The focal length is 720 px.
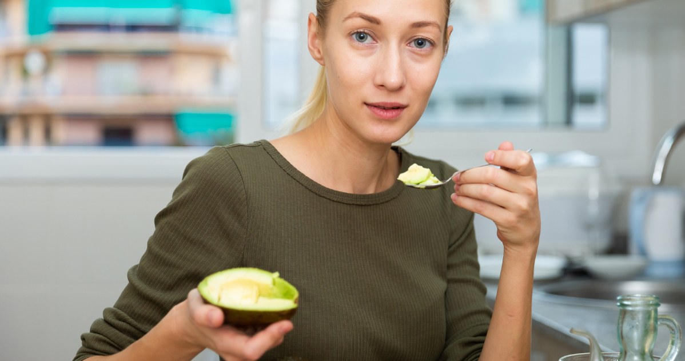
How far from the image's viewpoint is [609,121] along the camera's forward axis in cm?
265

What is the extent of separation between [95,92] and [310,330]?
477cm

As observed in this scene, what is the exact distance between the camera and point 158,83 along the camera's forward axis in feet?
17.7

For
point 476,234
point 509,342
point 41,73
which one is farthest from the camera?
point 41,73

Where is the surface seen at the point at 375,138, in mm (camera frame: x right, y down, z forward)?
(52, -67, 1147)

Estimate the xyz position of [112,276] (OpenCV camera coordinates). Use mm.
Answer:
(-745, 312, 2350)

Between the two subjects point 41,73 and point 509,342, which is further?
point 41,73

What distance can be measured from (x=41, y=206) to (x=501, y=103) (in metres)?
1.66

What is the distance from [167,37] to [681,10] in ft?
11.6

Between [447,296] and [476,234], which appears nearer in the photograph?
[447,296]

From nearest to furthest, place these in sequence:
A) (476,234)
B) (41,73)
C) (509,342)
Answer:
(509,342) → (476,234) → (41,73)

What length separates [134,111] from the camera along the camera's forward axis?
5844 mm

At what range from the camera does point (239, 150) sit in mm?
1252

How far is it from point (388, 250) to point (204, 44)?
4891 millimetres

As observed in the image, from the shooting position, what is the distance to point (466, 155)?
257 cm

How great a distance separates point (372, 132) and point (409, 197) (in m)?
0.28

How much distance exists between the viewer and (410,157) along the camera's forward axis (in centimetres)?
149

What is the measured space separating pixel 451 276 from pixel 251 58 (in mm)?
1340

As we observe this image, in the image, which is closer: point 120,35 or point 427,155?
point 427,155

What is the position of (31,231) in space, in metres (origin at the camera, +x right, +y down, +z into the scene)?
(-1.00, 0.17, 2.33)

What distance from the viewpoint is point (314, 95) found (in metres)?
1.42

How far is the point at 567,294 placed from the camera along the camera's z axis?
1.78 metres

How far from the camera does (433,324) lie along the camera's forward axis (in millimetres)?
1299
